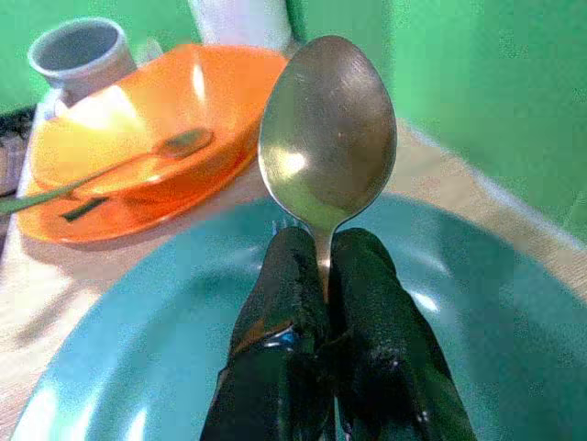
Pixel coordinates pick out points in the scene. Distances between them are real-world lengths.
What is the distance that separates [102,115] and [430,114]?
0.245 metres

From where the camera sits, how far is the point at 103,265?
0.238 metres

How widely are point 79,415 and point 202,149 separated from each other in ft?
0.627

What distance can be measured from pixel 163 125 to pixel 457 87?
8.61 inches

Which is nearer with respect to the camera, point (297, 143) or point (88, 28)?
point (297, 143)

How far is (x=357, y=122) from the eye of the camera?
0.359 ft

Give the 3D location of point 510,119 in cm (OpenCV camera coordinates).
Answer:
(10.4, -4.6, 17.6)

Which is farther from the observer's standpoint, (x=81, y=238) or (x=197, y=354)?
(x=81, y=238)

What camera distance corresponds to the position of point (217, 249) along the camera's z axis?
199mm

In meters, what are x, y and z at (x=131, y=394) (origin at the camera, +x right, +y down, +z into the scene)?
(-0.073, 0.080, 0.167)

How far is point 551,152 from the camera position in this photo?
0.162m

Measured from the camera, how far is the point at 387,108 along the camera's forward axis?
10.8 centimetres

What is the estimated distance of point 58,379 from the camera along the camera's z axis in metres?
0.160

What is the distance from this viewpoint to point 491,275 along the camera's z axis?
15.5 centimetres

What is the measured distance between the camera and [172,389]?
0.170 m

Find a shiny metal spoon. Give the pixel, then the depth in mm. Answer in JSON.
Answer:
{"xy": [327, 138], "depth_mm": 111}

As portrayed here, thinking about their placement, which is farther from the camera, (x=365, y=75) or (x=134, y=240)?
(x=134, y=240)

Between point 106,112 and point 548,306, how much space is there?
31.2 centimetres
